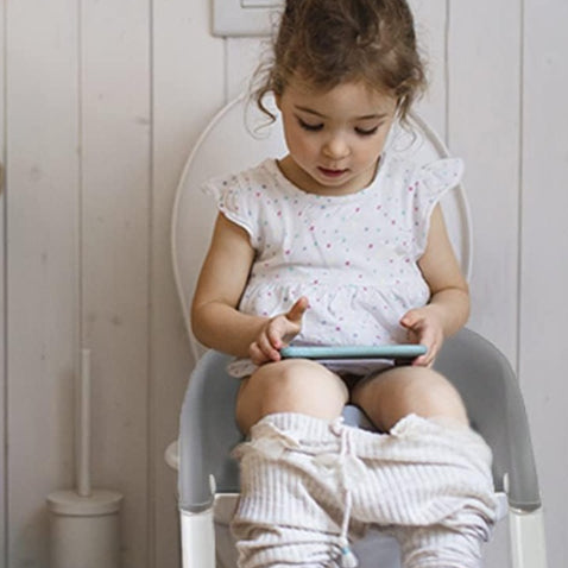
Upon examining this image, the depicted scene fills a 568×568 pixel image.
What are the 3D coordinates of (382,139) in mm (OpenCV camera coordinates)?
(104, -153, 1209)

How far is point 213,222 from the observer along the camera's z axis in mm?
1477

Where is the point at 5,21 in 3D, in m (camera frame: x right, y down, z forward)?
(-0.38, -0.36, 1.58)

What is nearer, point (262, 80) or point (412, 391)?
point (412, 391)

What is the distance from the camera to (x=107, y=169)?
1.59 metres

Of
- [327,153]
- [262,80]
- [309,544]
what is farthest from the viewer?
[262,80]

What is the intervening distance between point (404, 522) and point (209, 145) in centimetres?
68

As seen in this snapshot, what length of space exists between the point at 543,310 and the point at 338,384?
1.76ft

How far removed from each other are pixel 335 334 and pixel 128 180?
1.62 ft

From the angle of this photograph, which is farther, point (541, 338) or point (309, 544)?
point (541, 338)

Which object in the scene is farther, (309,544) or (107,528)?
(107,528)

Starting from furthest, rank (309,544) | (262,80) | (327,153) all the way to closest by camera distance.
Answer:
(262,80)
(327,153)
(309,544)

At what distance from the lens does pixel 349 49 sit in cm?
114

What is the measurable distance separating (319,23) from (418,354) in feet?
1.19

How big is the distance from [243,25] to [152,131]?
0.62ft

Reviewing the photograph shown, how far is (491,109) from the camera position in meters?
1.55

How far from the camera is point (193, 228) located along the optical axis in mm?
1481

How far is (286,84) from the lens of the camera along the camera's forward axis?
1196 millimetres

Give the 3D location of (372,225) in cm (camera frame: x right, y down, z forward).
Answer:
(10, -7, 129)

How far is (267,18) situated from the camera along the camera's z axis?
1531mm

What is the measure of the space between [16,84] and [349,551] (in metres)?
0.91

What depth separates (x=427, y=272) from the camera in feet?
4.35

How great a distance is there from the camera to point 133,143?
5.20ft
